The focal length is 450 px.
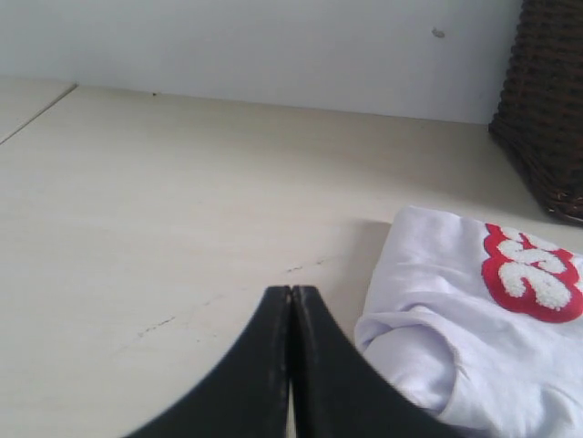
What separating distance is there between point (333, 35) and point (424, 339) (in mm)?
480

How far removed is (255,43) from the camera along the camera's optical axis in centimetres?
65.3

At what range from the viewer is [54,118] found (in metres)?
0.62

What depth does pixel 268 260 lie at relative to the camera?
0.40 metres

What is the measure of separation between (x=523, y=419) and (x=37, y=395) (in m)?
0.29

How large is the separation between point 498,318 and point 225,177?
32.4cm

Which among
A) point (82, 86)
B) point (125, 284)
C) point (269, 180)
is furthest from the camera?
point (82, 86)

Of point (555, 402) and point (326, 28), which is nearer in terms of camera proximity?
point (555, 402)

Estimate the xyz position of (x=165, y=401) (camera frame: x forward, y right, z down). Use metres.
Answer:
(0.286, -0.079, 0.128)

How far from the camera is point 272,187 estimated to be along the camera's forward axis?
500 millimetres

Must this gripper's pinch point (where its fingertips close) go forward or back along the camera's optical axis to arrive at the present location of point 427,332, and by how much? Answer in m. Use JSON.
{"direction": "forward", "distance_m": 0.146}

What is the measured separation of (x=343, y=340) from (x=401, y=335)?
0.20 metres

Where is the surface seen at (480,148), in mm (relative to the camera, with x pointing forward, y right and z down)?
(607, 256, -68)

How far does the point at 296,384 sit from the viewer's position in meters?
0.10

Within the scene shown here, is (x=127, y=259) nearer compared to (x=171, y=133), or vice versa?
(x=127, y=259)

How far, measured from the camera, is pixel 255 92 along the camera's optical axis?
69.9 cm

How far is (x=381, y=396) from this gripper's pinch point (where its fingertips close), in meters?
0.05

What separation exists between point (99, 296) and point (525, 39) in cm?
52.9

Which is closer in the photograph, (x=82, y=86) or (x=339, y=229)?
(x=339, y=229)

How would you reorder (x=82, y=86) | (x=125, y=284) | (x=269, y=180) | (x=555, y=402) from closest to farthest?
1. (x=555, y=402)
2. (x=125, y=284)
3. (x=269, y=180)
4. (x=82, y=86)

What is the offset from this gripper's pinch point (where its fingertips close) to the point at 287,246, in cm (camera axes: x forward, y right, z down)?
(29.6, -0.4, 1.3)

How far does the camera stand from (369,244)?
0.42 m

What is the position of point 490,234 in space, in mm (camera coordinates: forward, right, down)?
(349, 155, 27)

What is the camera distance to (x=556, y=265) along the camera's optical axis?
1.076ft

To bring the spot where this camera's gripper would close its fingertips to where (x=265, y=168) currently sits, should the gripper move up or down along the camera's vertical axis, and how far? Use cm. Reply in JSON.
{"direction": "up", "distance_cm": 6.8}

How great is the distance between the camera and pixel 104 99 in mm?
683

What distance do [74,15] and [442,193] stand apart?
23.09 inches
